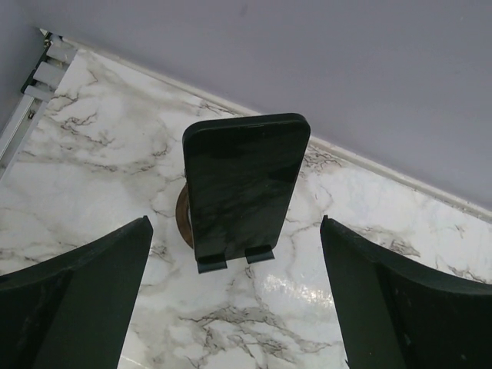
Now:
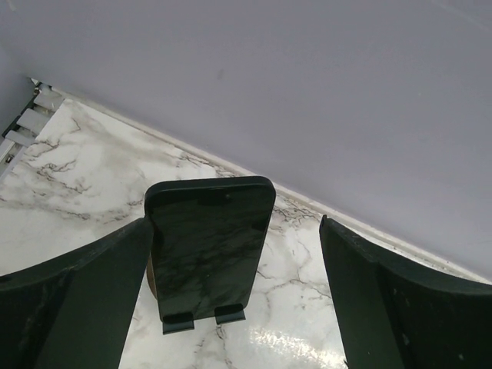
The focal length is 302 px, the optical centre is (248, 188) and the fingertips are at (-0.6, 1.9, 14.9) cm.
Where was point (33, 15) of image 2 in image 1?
out of view
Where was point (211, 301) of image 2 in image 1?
[237, 246]
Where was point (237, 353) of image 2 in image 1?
[266, 290]
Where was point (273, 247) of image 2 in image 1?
[296, 192]
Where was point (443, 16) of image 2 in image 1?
out of view
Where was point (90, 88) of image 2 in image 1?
[103, 36]
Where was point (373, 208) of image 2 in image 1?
[395, 150]
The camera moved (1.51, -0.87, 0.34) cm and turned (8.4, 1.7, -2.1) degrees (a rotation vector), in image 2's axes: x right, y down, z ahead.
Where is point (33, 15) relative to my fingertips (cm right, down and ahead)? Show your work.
Match in image 1: out of view, so can't triangulate
Depth ≈ 24.4 cm
Right of the camera ≈ -17.6 cm
Down from the camera ≈ -14.1 cm
From the fingertips = (right, down, depth) - fingertips = (-17.6, -14.1, 24.4) - (-0.6, 1.9, 14.9) = (-17.0, -16.0, 9.5) cm
Between the fingers? no
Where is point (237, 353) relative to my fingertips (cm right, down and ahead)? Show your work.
Match in image 1: (266, 290)
Lens distortion: small
With the camera's turn undone = (266, 290) rotated by (-8.4, -1.7, 2.1) degrees = (253, 343)
Shift in x = 253 - 237 = 16 px
Pixels from centre = 253 - 248 = 5 px
Depth = (focal length · move right - pixels from centre · move ahead) / shift = (302 · 1.51 - 5 · 0.34) / 16 = (456.02 - 1.7) / 16 = 454.32 / 16 = 28.4 cm
Right of the camera ≈ -1.0 cm
Down from the camera ≈ 15.7 cm
From the fingertips = (right, down, depth) - fingertips = (-1.0, 15.7, 28.4) - (-0.6, 1.9, 14.9) = (-0.4, 13.8, 13.5) cm
Between the fingers? no
